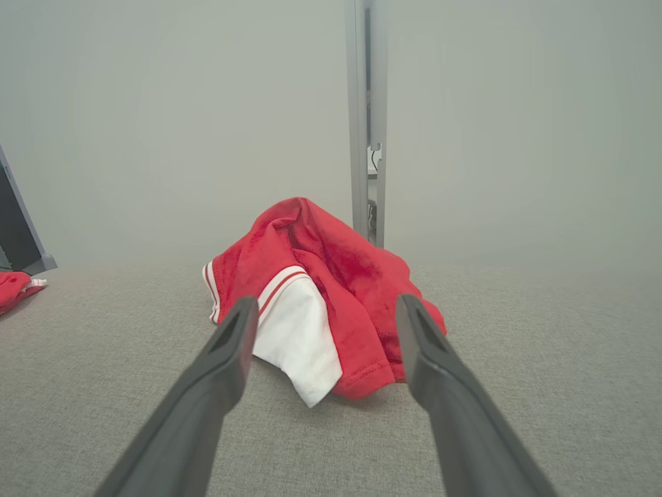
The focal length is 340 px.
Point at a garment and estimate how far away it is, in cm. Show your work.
Location: (327, 281)
Opposite edges: (270, 362), (372, 245)
Apparent size = sqrt((372 - 270)^2 + (362 - 245)^2) = 155 px
Real size ≈ 13.3 cm
Distance = focal length * real size / apparent size = 340 * 13.3 / 155 = 29.2 cm
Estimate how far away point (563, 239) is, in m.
0.702
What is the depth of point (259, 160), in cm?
77.5
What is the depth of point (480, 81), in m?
0.620
